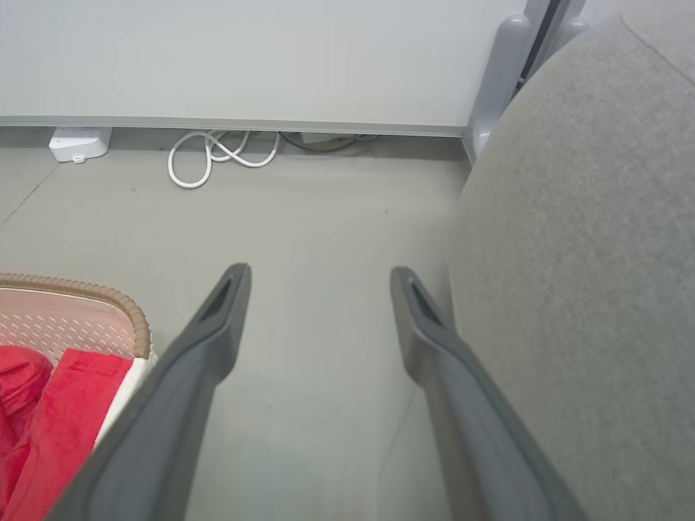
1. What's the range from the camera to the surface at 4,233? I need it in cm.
It's 50.3 centimetres away.
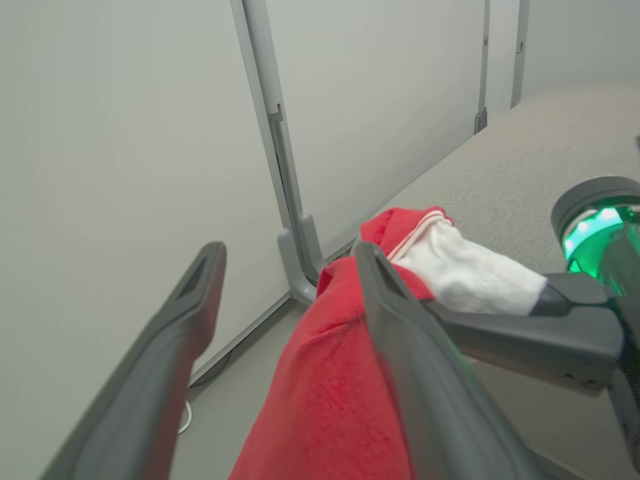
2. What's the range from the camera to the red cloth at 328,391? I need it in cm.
It's 11.9 centimetres away.
